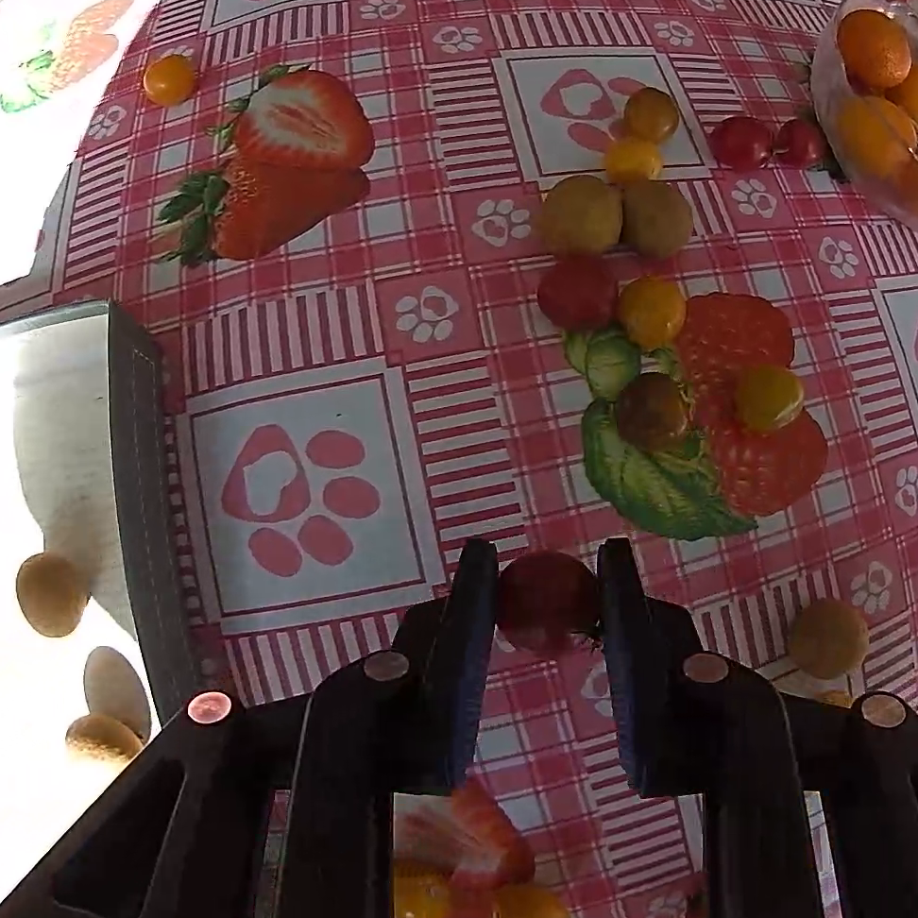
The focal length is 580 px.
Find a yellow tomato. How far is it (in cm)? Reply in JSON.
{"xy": [649, 309], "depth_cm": 17.0}
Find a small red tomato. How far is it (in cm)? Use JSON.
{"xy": [576, 291], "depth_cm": 16.8}
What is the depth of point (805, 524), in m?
0.178
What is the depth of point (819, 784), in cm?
5.9
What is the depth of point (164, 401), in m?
0.157
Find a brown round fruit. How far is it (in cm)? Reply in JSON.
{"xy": [649, 406], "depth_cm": 16.5}
